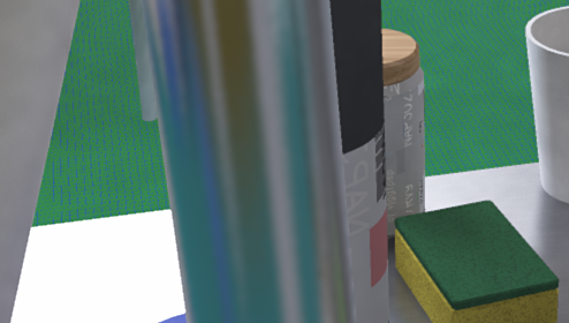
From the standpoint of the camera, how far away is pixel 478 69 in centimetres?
267.9

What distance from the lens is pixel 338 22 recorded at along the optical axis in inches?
22.99

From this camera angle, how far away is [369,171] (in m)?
0.631

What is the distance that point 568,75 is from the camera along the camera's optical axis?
2.673 ft

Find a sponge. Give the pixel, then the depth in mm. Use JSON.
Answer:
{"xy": [476, 276], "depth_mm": 734}

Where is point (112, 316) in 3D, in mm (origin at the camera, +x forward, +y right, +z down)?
(785, -100, 90)

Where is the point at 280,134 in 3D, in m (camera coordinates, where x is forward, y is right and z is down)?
(0.307, -0.001, -0.006)

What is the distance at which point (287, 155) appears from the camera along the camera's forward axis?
30.9 cm

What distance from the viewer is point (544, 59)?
824 mm

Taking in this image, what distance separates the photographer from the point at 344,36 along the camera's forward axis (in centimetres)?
58.9

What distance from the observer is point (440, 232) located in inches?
30.62
